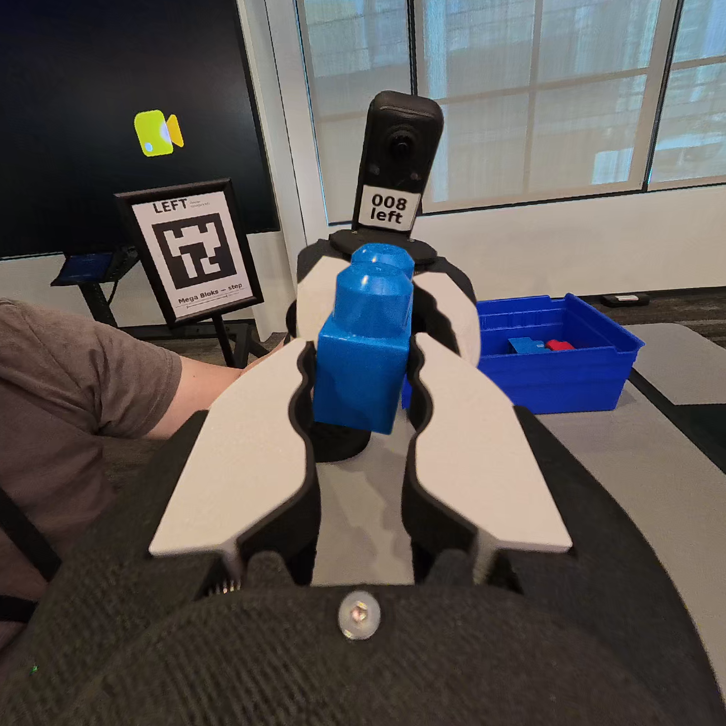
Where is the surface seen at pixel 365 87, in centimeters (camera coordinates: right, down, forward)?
(2.1, -185.3, 244.8)

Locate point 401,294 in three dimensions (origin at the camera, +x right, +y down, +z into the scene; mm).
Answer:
(13, -22, 119)

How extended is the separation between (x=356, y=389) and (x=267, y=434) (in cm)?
4.9

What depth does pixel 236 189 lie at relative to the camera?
1.356m

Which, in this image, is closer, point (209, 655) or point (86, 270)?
point (209, 655)

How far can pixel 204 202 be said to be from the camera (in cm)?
85.3

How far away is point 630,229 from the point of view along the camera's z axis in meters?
2.578

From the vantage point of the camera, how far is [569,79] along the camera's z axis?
7.614 ft

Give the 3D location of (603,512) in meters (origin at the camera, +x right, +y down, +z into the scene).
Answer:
(0.045, 0.028, 0.068)

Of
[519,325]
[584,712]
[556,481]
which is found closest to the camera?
[584,712]

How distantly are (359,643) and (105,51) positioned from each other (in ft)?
5.874

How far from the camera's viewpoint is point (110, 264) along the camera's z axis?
4.914ft

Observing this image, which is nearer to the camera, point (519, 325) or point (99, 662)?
point (99, 662)

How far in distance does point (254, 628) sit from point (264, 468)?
3.2 centimetres

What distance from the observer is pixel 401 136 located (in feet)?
0.688

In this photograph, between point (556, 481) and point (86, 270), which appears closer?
point (556, 481)

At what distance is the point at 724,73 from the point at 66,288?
469.5 centimetres

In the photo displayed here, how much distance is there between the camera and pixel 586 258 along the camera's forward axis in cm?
269.3

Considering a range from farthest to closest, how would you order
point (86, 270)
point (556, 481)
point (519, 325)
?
1. point (86, 270)
2. point (519, 325)
3. point (556, 481)

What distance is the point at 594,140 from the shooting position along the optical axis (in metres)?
2.443

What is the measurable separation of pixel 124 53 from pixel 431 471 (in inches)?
68.33

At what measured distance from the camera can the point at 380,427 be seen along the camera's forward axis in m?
0.138

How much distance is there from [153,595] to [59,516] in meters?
0.392
